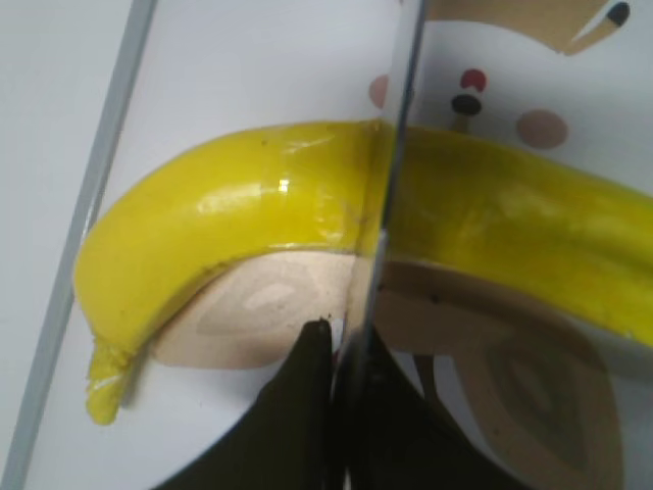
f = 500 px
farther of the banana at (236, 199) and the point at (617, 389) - the point at (617, 389)
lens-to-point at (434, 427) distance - 2.9 inches
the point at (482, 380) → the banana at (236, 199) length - 3.1 inches
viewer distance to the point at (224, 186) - 4.1 inches
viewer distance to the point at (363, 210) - 3.9 inches
